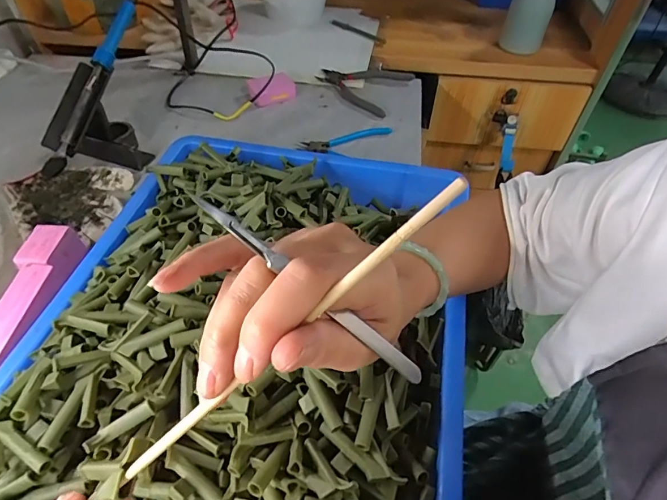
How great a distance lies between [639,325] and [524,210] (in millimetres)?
115

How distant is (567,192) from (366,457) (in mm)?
239

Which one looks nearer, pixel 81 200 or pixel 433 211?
pixel 433 211

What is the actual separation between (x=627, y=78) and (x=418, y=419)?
2.641 meters

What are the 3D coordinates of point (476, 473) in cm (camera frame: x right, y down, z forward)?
(14.3, 22.3, 42.2)

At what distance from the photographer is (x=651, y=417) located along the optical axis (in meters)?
0.229

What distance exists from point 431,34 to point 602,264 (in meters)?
0.859

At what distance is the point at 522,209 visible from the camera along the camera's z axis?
0.341 meters

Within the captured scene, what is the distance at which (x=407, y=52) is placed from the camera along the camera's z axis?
893mm

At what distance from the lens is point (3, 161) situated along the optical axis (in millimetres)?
658

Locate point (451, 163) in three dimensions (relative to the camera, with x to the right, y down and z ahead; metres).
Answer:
(0.313, -0.230, 1.112)

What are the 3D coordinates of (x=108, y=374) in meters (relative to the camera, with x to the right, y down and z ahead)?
(-0.179, 0.099, 0.336)

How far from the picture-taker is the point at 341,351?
0.570 ft

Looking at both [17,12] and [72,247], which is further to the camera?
[17,12]

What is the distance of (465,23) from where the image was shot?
3.473 feet

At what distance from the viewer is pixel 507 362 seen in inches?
50.25

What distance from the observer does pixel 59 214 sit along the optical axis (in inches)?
22.29

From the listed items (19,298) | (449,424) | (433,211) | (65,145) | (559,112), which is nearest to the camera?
(433,211)

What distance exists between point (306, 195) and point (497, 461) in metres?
0.343

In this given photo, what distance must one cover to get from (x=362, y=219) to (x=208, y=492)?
28.8 centimetres

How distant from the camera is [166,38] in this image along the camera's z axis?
87.1 cm

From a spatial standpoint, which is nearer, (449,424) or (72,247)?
(449,424)

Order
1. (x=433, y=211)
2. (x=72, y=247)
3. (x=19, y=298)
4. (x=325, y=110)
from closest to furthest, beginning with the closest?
(x=433, y=211) → (x=19, y=298) → (x=72, y=247) → (x=325, y=110)
